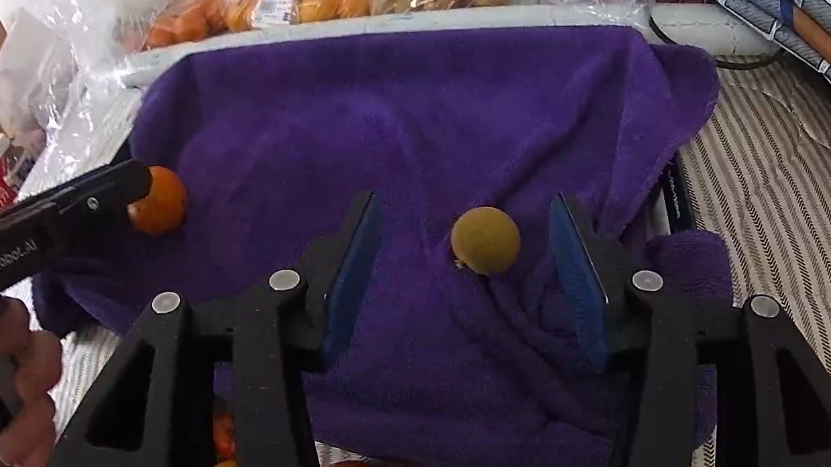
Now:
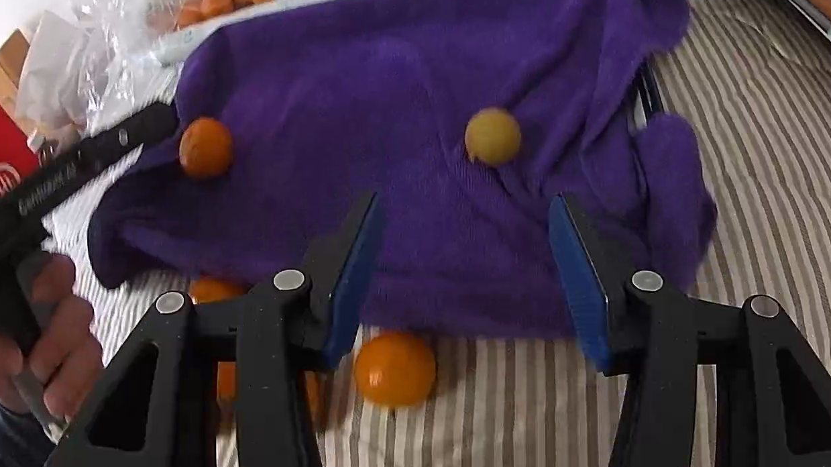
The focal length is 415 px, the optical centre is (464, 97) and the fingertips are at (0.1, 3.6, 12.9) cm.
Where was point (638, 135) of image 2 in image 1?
[657, 240]
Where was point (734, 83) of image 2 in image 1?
[761, 172]
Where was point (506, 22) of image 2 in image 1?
[507, 86]
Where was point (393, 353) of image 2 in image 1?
out of view
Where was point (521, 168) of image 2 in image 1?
[517, 280]
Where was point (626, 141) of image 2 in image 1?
[644, 250]
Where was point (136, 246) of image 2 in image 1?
[78, 304]
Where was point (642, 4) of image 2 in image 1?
[666, 74]
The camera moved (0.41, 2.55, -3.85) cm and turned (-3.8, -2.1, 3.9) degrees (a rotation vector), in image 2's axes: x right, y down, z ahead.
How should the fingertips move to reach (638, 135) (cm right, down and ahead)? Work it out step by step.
Match in image 1: (657, 240)
Lens distortion: too large to triangulate
Depth: about 18.4 cm
Right of the camera: about 8.2 cm
Down from the camera: about 1.8 cm
From the fingertips = (right, down, depth) - fingertips = (8.2, 1.8, 18.4) - (0.1, 3.6, 12.9) = (8.1, -1.8, 5.5) cm
Would the fingertips close on that exact spot? no
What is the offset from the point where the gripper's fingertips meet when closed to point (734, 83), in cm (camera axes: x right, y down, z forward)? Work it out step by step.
Match in image 1: (761, 172)
Lens distortion: too large to triangulate
Depth: about 20.9 cm
Right of the camera: about 16.1 cm
Down from the camera: about -0.8 cm
From the fingertips = (right, down, depth) - fingertips = (16.1, -0.8, 20.9) - (0.1, 3.6, 12.9) = (16.0, -4.4, 8.0) cm
Would the fingertips close on that exact spot? no
